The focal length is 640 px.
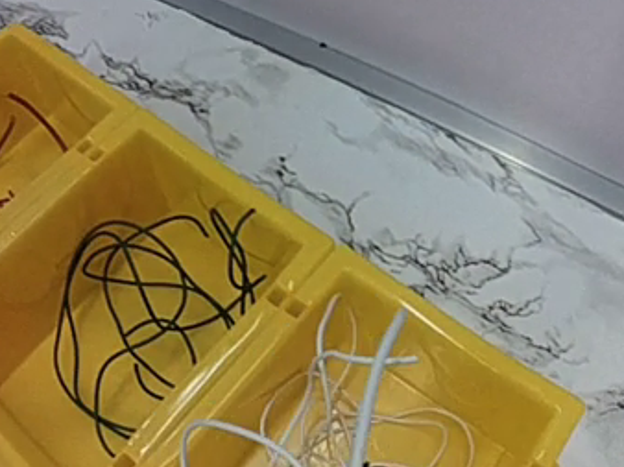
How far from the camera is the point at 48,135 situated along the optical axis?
0.384 meters

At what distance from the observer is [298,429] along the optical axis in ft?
0.967

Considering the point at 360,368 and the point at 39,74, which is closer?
the point at 360,368

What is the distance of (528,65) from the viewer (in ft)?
1.143

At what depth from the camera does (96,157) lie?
28.7 cm

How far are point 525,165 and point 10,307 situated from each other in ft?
0.989

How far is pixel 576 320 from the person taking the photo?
32.1 centimetres

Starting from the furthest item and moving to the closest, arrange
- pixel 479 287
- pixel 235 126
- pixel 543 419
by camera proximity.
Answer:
pixel 235 126 → pixel 479 287 → pixel 543 419

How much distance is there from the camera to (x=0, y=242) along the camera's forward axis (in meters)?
0.261

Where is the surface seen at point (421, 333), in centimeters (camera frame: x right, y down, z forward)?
(4.3, 4.0, 24.8)

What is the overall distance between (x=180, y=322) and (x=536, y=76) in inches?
9.63

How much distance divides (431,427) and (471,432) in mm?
20

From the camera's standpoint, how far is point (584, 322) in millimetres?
321

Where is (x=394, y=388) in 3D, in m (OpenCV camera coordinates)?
(0.039, 0.076, 0.303)

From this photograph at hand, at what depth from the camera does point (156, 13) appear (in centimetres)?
44.7

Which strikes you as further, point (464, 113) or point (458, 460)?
point (464, 113)

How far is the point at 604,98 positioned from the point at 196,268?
248mm

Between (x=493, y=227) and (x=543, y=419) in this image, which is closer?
(x=543, y=419)

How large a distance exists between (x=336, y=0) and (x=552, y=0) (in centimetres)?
15.0

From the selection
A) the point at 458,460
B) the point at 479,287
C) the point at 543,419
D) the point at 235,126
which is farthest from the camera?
the point at 235,126

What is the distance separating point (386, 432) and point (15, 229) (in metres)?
0.195

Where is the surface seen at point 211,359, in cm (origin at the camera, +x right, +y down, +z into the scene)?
(-3.8, 4.8, 23.7)

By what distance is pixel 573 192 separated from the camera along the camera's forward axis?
0.362 meters
